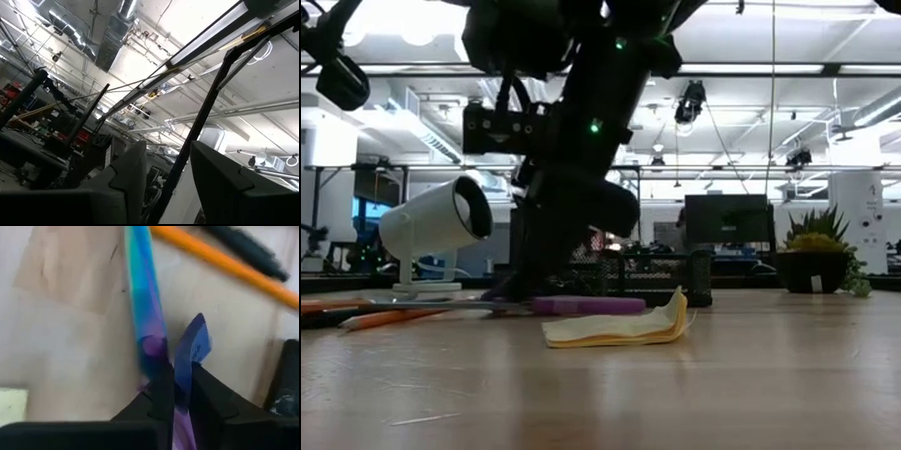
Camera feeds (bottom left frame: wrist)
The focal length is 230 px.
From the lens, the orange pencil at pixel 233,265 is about 12.7 centimeters away.
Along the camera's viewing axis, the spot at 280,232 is 14.0 centimeters out.
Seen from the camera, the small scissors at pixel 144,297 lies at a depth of 11.2 centimeters.
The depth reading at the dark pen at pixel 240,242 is 12.7 centimeters.
